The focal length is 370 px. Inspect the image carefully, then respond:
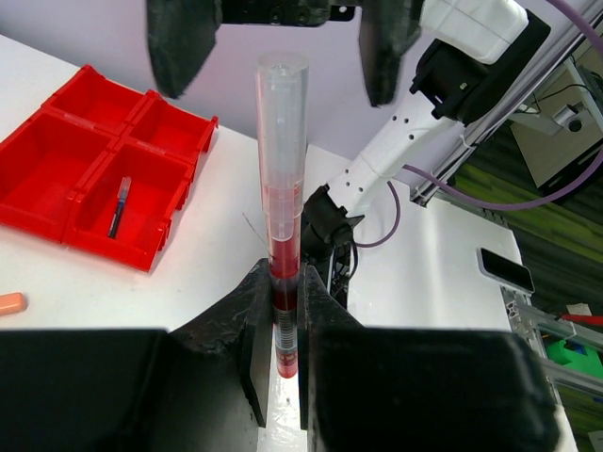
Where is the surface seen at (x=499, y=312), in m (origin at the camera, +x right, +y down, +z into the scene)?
(0.427, 0.178, 0.791)

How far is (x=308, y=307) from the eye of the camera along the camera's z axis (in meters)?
0.096

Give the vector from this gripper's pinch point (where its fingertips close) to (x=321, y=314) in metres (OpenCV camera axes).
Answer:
(0.011, 0.004, -0.058)

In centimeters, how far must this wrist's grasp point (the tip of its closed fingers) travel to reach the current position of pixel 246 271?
47.3

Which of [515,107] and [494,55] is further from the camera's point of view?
[515,107]

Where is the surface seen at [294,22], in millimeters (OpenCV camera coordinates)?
(-3, -81, 144)

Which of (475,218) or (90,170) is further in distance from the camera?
(475,218)

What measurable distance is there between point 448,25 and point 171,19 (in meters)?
0.323

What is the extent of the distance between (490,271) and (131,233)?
75.6 centimetres

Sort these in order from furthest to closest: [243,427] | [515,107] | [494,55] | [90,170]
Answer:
[515,107]
[90,170]
[494,55]
[243,427]

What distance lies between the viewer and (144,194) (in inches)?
24.51

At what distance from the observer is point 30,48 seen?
724mm

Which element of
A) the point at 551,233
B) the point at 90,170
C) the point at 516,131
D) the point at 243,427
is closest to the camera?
the point at 243,427

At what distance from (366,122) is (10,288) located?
69.0cm

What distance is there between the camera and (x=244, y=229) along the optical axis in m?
0.662

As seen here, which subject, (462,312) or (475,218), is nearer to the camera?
(462,312)

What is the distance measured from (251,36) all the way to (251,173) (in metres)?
0.261

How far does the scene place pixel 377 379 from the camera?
0.102ft

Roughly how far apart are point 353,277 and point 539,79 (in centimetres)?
48.5

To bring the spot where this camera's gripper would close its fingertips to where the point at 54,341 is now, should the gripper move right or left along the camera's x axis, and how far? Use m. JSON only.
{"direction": "left", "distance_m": 0.016}

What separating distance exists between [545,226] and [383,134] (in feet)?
10.083

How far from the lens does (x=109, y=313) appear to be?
1.618 ft

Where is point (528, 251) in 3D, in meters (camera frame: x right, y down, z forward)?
(1.630, 0.162, 2.639)

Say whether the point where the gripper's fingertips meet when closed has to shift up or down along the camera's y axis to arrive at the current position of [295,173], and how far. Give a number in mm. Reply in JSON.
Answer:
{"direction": "up", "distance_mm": 30}

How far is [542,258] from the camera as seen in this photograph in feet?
8.723

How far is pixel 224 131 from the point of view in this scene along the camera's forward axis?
2.616ft

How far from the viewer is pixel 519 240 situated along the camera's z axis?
2679 mm
